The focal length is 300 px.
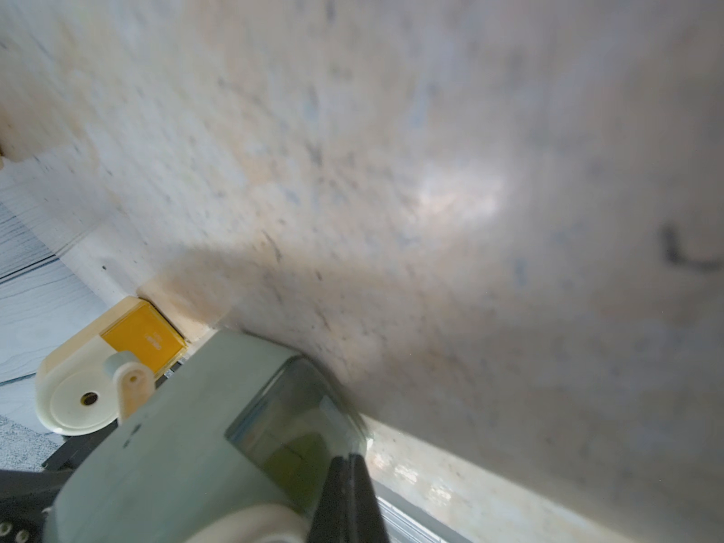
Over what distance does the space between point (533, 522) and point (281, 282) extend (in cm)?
8.9

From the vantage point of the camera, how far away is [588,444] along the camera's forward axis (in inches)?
1.95

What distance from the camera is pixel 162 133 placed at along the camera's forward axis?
0.189 feet

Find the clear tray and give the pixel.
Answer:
[291, 436]

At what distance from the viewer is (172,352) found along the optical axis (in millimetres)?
218

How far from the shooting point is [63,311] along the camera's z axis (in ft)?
1.761

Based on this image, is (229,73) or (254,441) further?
(254,441)

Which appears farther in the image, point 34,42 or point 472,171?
point 34,42

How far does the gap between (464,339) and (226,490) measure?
0.222 feet

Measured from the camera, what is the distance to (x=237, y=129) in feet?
0.152

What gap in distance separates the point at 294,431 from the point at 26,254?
67.3 cm

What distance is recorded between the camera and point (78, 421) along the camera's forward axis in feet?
0.587

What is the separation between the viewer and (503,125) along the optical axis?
3.2 centimetres

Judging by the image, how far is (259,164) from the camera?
0.158ft

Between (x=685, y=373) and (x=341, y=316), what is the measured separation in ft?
0.173

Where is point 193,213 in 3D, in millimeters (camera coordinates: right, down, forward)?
(-41, -13, 73)

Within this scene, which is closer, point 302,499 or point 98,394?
point 302,499

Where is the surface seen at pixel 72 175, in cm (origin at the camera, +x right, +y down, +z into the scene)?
(-12.1, -3.7, 12.2)
